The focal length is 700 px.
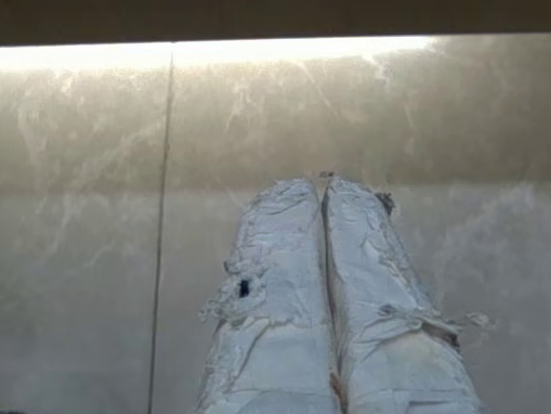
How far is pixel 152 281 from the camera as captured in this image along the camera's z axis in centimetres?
82.0

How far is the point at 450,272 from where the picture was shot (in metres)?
0.81

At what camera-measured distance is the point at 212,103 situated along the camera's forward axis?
3.021 feet

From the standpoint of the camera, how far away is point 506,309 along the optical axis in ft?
2.59

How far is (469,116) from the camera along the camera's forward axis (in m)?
0.90

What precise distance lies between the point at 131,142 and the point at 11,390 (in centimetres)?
33.7

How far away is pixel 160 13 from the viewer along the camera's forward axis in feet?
2.18

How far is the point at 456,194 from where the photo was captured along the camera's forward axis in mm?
853

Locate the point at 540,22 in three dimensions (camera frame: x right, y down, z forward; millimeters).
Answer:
(252, -175, 678)

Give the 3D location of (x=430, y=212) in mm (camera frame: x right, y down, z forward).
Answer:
(186, 9, 844)

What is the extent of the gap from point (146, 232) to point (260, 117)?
211 millimetres

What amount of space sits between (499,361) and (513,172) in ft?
0.78

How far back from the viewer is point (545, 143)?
0.88 m

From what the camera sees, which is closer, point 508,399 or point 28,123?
point 508,399

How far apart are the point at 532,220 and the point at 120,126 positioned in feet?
1.73

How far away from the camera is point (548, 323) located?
0.78 meters

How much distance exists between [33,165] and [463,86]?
56.7cm

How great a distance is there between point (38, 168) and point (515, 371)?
2.048 feet

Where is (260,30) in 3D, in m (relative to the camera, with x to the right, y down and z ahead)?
(-0.015, -0.171, 0.692)
